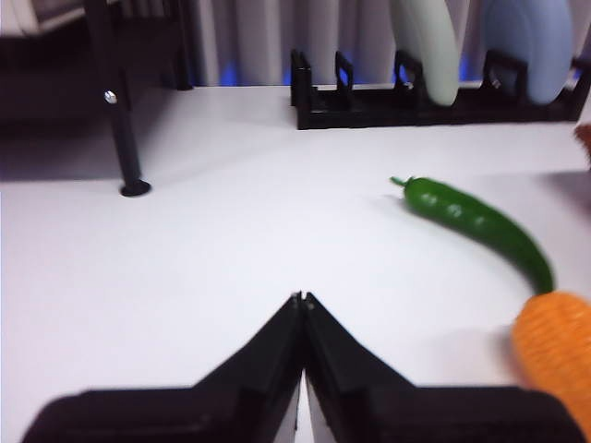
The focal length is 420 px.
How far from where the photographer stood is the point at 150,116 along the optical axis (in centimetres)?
58.8

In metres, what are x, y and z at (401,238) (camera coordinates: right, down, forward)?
(0.083, 0.014, 0.352)

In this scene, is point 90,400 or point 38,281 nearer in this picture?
point 90,400

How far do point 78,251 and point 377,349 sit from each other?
23.7 centimetres

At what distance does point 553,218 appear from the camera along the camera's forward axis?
38.2 centimetres

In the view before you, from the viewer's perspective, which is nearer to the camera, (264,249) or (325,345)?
(325,345)

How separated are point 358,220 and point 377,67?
0.476 m

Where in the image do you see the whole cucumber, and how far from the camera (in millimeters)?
(479, 227), 334 millimeters

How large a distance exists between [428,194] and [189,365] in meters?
0.234

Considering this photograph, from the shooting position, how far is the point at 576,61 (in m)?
0.576

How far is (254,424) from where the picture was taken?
2.53 inches

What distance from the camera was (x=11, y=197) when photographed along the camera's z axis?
39.5 cm

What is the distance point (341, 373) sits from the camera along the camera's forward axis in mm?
83

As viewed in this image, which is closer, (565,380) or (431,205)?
(565,380)

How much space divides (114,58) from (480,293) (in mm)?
334

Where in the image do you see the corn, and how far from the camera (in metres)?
(560,356), 0.199 metres

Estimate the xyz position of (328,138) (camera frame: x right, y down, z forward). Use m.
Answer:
(0.033, -0.107, 0.536)

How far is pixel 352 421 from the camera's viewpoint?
0.213ft

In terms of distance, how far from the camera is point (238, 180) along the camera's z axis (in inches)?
17.16
